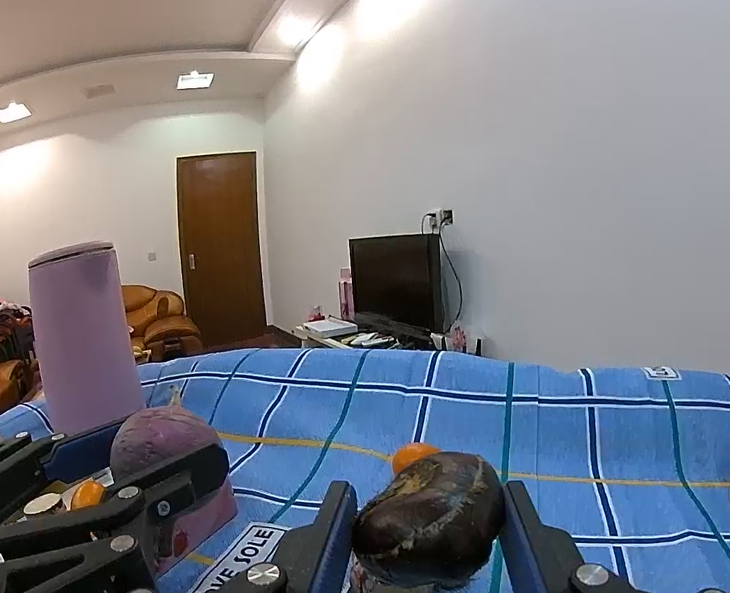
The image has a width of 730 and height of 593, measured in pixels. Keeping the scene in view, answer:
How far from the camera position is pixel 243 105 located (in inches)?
172.75

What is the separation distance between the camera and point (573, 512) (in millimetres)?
237

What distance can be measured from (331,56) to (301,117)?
68.1cm

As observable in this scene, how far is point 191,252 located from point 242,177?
963 mm

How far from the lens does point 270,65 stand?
3.671 metres

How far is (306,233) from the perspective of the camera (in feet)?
11.449

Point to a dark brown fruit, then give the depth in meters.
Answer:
(430,519), 0.086 meters

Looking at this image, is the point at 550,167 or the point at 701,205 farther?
the point at 550,167

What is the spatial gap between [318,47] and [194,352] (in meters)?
2.714

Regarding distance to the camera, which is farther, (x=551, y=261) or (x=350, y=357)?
(x=551, y=261)

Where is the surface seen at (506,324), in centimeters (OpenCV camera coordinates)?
(57.0, 10.3, 166.3)

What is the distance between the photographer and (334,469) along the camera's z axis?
0.328m

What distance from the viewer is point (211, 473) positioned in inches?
5.56

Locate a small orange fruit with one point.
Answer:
(414, 457)

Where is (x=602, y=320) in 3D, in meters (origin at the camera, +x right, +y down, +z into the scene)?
(0.781, 0.055, 1.263)

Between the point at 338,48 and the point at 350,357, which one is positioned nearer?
the point at 350,357

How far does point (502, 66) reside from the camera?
152.8 cm

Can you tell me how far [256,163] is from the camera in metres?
4.509

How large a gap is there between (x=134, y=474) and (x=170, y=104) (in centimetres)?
493.1
